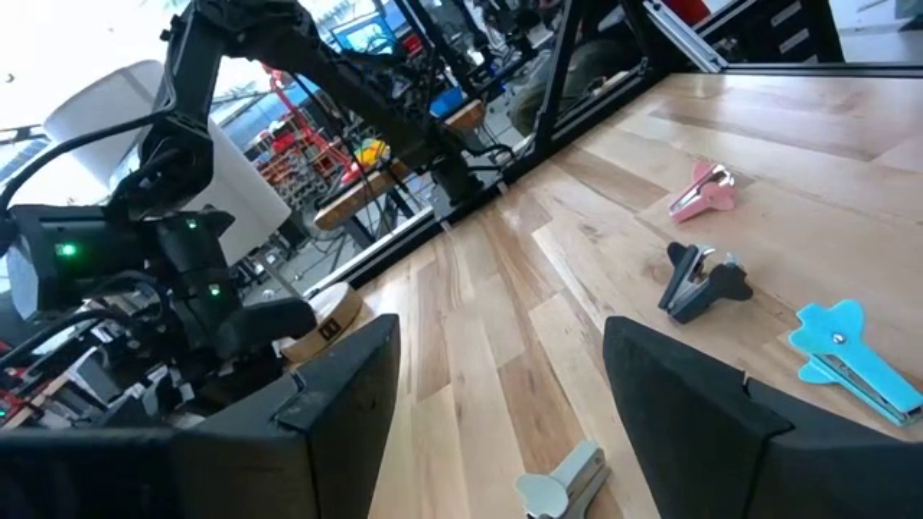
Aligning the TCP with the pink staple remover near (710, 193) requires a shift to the right.
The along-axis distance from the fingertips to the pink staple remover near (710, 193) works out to 28 centimetres.
